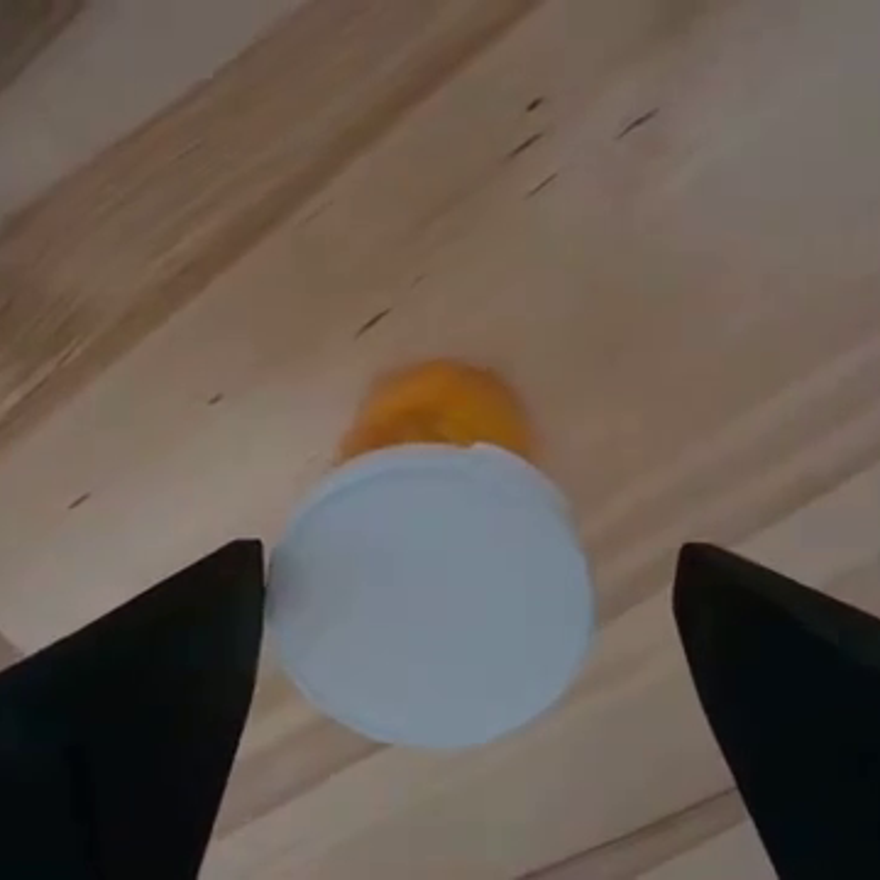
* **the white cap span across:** 4.1cm.
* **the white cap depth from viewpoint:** 10.1cm.
